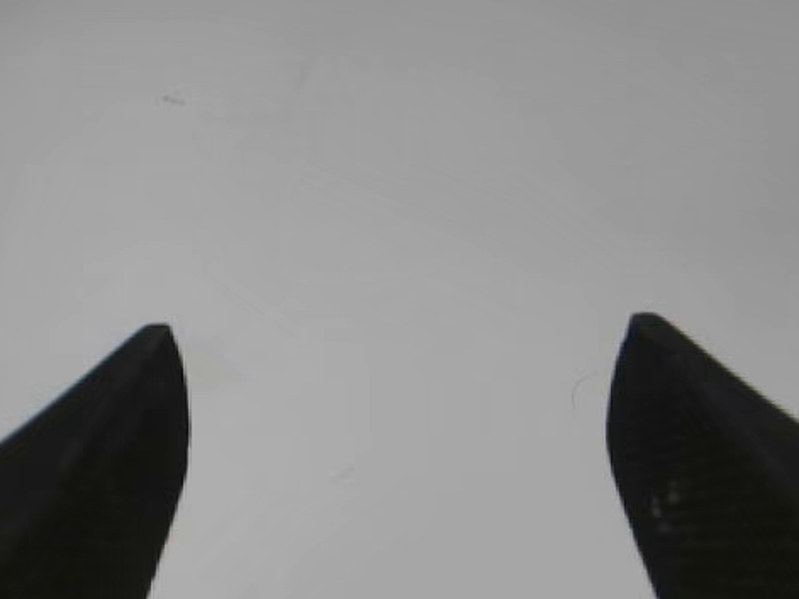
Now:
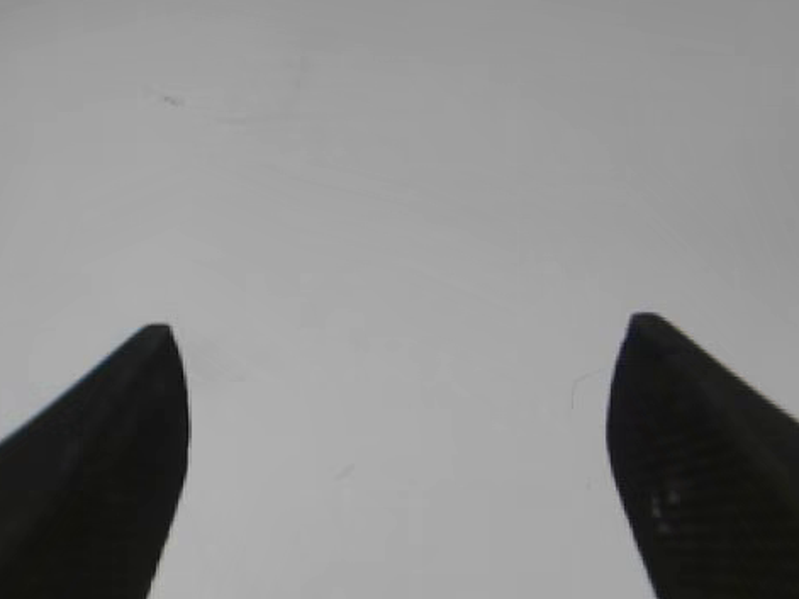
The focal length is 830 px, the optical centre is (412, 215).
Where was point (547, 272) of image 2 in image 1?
[546, 272]
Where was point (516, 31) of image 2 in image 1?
[516, 30]
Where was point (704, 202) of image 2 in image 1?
[704, 202]
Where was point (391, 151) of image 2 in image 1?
[390, 151]
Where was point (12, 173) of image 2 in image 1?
[11, 173]
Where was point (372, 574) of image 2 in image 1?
[370, 575]
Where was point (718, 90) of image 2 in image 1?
[718, 90]
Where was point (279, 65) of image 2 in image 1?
[278, 64]
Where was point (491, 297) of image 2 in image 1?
[490, 298]
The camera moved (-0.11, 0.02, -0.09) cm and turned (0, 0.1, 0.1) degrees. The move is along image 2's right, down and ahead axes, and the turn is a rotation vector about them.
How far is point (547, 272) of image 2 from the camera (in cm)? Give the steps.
Match in image 1: (546, 272)
Lens distortion: small
With the camera's turn undone = (546, 272) rotated by (0, -0.1, -0.1) degrees = (545, 272)
Shift in x = 545 - 547 = -2 px, too small to triangulate
Depth by eye ~ 38.1 cm
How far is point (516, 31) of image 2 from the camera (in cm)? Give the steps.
Match in image 1: (516, 30)
Lens distortion: small
With the camera's turn undone = (516, 30) rotated by (0, -0.1, -0.1) degrees = (514, 30)
Shift in x = 514 - 516 = -2 px, too small to triangulate
Depth by eye ~ 48.7 cm
